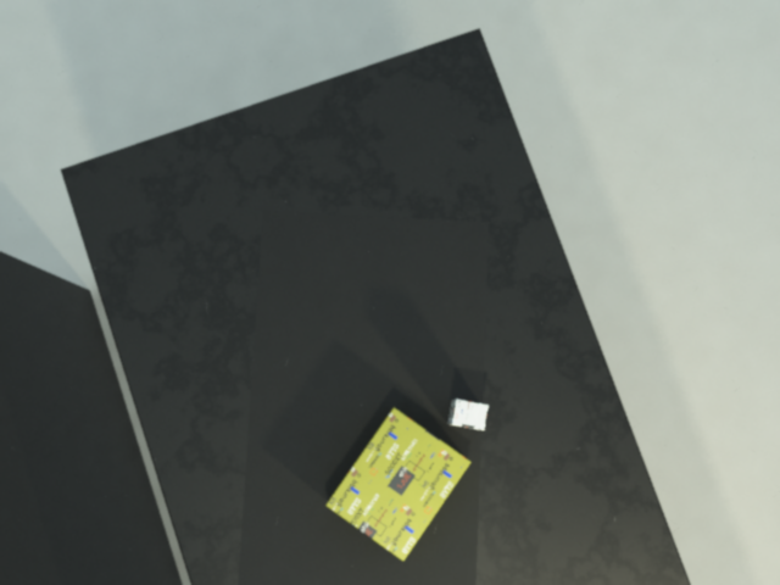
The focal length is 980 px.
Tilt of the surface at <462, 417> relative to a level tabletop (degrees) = 0
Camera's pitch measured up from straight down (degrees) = 7
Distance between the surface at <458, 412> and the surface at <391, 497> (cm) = 11.3
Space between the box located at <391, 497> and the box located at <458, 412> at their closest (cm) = 2.0
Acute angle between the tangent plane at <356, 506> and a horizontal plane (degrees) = 0
